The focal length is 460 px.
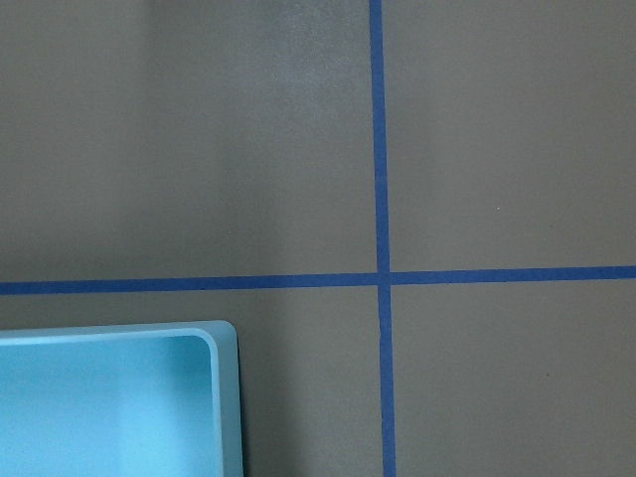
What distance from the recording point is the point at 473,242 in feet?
1.223

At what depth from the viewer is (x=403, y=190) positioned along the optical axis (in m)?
0.375

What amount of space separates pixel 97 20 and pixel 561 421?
0.505m

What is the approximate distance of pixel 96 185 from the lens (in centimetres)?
37.9

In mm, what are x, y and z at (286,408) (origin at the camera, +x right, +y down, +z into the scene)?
(-25, 138, 369)

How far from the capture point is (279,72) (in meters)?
0.381

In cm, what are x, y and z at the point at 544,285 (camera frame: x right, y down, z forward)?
(18.3, 4.0, 37.1)

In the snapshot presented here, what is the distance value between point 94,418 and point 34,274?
0.128 m

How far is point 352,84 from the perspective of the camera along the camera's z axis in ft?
1.245

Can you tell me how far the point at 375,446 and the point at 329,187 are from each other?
21.2cm

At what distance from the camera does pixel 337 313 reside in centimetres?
37.2

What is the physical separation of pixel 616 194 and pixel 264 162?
289mm

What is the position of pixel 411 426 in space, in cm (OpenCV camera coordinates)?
(7.5, 15.2, 36.7)

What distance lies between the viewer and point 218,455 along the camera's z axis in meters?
0.301

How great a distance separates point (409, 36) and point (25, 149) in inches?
13.14

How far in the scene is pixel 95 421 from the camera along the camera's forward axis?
1.202 ft

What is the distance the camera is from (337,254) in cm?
37.4

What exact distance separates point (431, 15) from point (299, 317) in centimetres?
27.3
